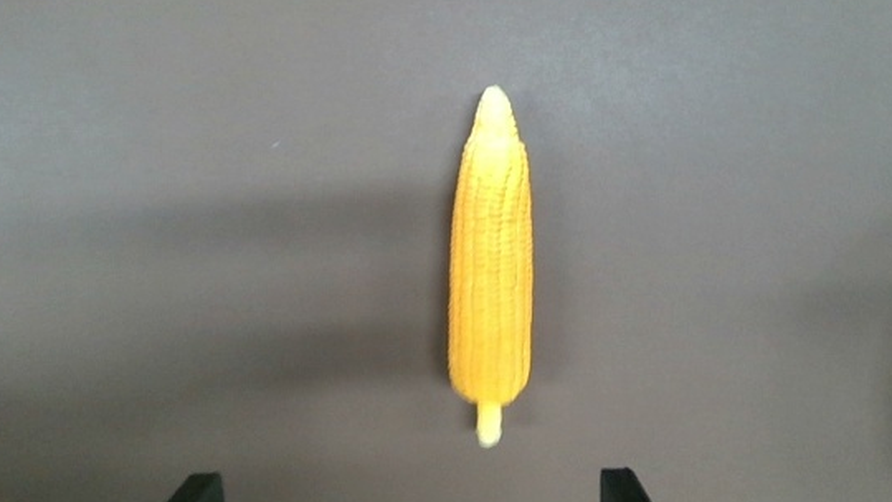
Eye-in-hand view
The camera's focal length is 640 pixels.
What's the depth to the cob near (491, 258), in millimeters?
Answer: 350 mm
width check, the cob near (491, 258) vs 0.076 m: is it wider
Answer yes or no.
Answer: no
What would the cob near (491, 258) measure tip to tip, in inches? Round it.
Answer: 8 in
